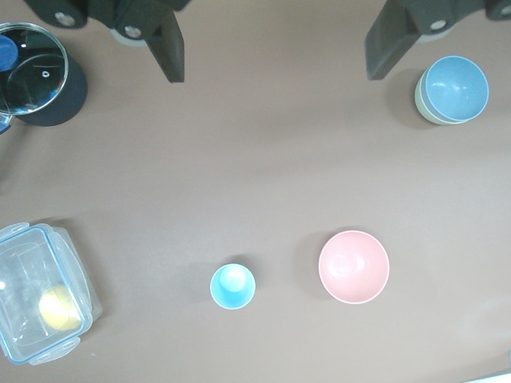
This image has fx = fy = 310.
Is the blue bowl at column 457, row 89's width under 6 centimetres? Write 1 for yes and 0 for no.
0
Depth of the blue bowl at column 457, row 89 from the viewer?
That's 64.3 centimetres.
